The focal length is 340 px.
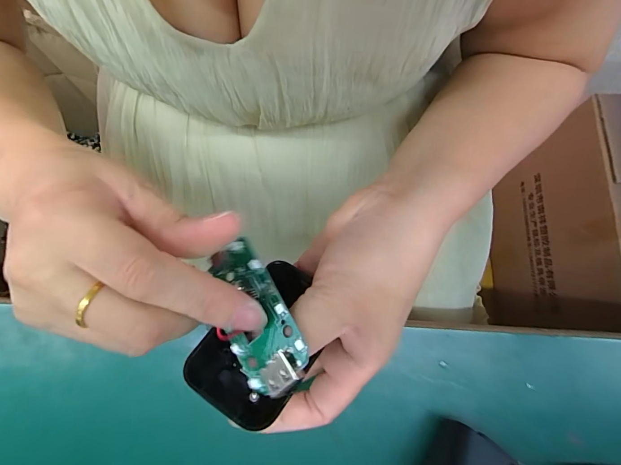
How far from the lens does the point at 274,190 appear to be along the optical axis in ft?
0.897

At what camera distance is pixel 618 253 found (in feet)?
1.881

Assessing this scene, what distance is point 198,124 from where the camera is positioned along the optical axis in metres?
0.254

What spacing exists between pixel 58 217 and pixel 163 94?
125 mm

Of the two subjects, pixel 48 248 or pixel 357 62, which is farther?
pixel 357 62

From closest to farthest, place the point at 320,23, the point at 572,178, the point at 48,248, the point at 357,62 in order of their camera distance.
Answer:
the point at 48,248 → the point at 320,23 → the point at 357,62 → the point at 572,178

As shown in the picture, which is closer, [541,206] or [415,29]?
[415,29]

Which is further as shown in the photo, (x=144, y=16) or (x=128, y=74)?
(x=128, y=74)

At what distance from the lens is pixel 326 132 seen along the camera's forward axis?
25.0cm

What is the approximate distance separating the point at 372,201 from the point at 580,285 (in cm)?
69.4

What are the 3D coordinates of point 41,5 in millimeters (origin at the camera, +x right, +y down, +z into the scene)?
(-139, -118, 178)

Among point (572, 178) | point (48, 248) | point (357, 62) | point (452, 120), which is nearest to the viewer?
point (48, 248)

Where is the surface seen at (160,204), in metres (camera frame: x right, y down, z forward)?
(-0.062, -0.012, 0.143)

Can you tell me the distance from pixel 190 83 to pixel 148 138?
114 millimetres

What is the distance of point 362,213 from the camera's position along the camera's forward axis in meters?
0.156

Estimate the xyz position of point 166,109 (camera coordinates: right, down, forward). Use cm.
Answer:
(-10.9, -9.3, 26.1)

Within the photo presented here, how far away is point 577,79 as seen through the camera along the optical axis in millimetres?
223

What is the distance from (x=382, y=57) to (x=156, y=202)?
0.422 feet

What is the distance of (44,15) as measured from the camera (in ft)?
0.604

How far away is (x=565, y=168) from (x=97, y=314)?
0.857 metres

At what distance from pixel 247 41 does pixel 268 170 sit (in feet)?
0.368

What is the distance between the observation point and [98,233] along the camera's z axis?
0.111 meters

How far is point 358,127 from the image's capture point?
25.6cm
